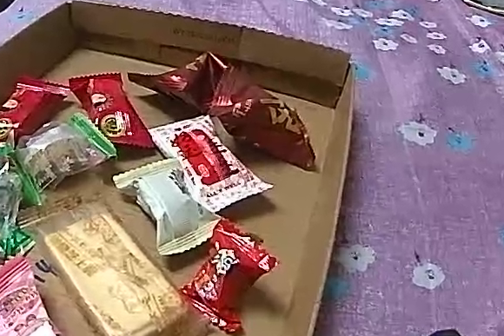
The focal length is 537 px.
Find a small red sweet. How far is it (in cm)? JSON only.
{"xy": [228, 275], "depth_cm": 21.0}
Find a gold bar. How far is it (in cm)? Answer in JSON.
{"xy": [116, 284], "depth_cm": 21.6}
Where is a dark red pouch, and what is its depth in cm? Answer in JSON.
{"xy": [255, 114], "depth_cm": 27.8}
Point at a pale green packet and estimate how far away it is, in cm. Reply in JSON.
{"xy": [168, 201], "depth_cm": 24.1}
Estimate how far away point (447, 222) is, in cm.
27.6
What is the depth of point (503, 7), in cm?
52.8
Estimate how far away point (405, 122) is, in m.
0.341
